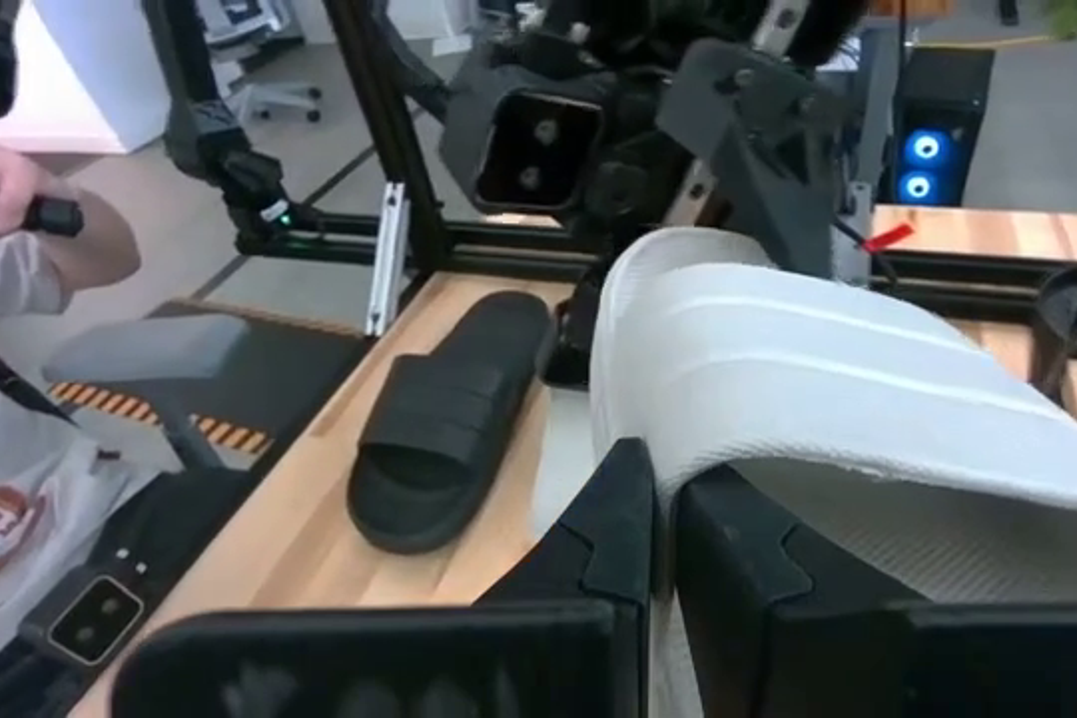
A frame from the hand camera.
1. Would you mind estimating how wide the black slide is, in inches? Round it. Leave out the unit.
4
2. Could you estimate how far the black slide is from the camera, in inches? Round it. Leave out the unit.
18
